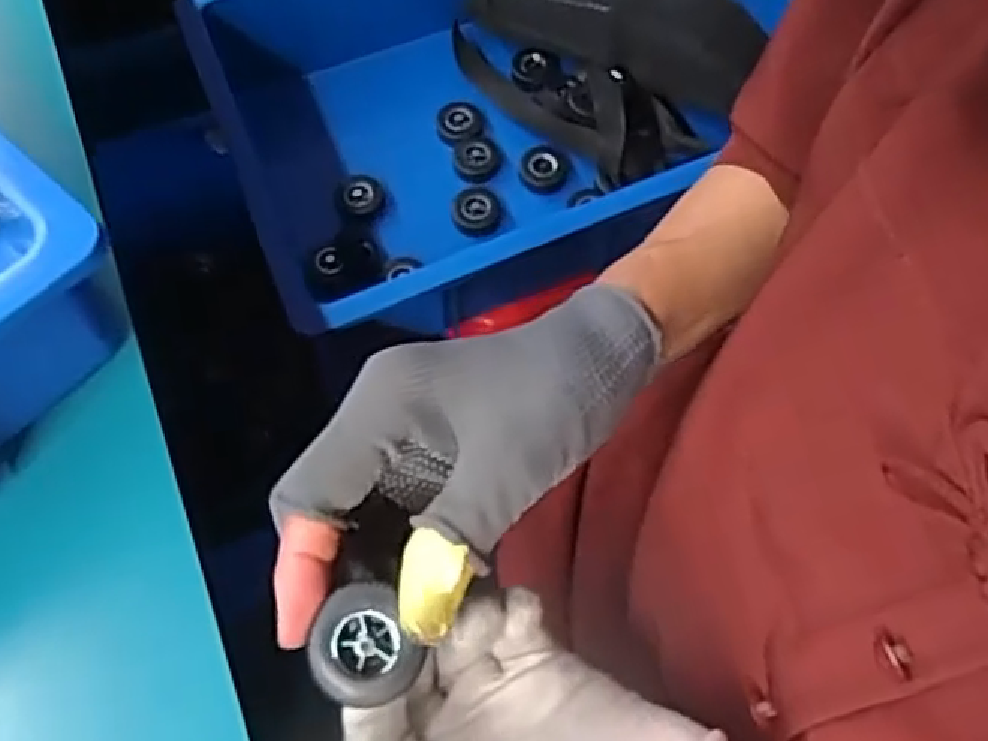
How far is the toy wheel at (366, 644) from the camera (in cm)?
29.7
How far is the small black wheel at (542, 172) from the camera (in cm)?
75.0
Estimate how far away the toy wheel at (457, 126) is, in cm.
77.5
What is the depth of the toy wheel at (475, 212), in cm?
73.0
